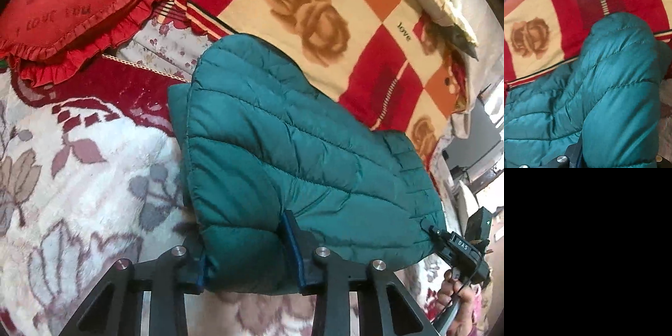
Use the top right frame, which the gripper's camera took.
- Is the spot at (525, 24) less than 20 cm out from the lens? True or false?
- False.
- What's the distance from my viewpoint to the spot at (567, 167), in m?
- The spot at (567, 167) is at a depth of 0.07 m.
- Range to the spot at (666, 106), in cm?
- From where the picture was taken, the spot at (666, 106) is about 16 cm away.
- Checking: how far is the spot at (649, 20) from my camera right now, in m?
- From the lens, the spot at (649, 20) is about 0.25 m away.
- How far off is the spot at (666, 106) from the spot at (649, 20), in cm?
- The distance from the spot at (649, 20) to the spot at (666, 106) is 20 cm.
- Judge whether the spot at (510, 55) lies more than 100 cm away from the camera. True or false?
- False.
